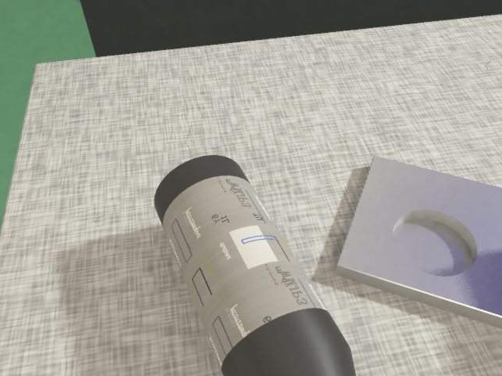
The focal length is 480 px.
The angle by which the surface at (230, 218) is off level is 3°.
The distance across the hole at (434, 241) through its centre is 0.041 m.
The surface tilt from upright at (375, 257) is 90°.
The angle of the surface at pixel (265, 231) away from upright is 57°.
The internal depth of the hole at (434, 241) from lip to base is 0.008 m.
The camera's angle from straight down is 42°.
